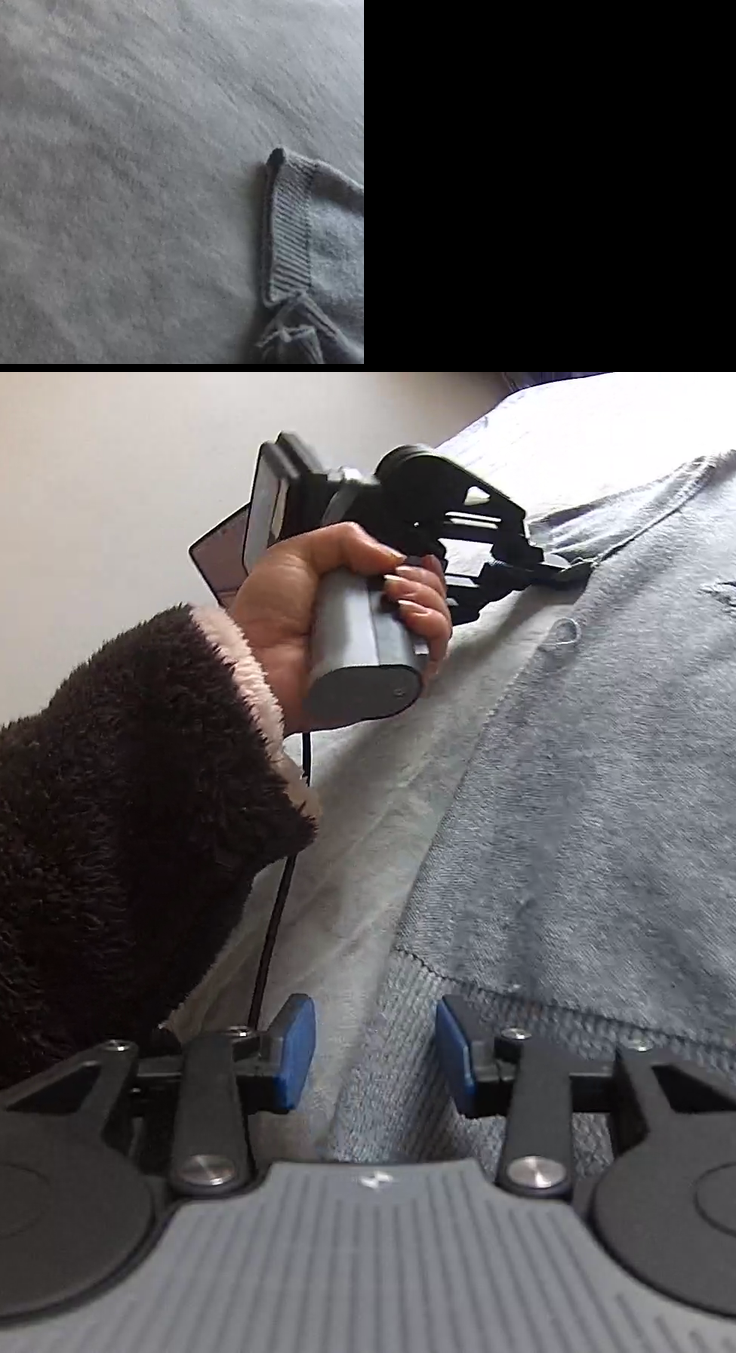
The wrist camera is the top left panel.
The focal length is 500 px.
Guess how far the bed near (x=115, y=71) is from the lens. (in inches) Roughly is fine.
8

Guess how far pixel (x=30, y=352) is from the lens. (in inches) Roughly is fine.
5

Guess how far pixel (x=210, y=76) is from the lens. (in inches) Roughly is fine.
10

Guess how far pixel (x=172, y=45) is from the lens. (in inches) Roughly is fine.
10

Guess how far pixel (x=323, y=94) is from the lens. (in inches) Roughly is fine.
12

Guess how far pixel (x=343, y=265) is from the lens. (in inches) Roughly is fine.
8

